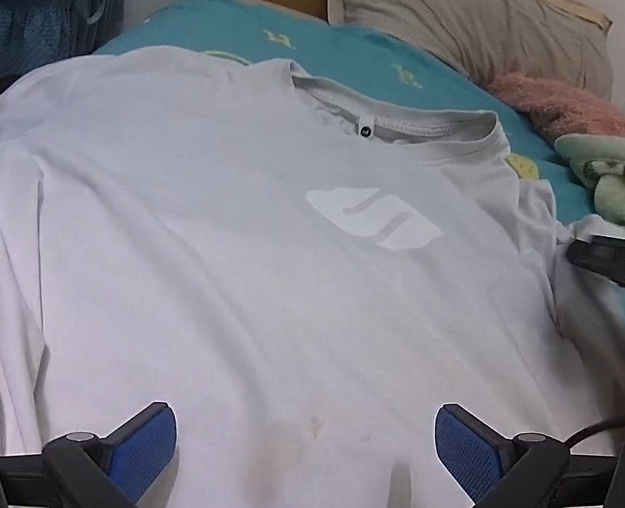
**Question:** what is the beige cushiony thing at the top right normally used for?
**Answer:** Resting your head on, it looks like a pillow

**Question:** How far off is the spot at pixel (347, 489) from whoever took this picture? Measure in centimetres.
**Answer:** 17.8

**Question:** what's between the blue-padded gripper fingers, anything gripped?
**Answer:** Nothing gripped, the fingers are open

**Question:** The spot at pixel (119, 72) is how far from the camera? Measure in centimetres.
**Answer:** 36.5

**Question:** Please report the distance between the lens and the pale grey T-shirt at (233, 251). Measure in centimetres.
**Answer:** 25.5

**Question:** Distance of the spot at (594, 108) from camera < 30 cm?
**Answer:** No.

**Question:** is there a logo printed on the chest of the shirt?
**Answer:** Yes, a white one

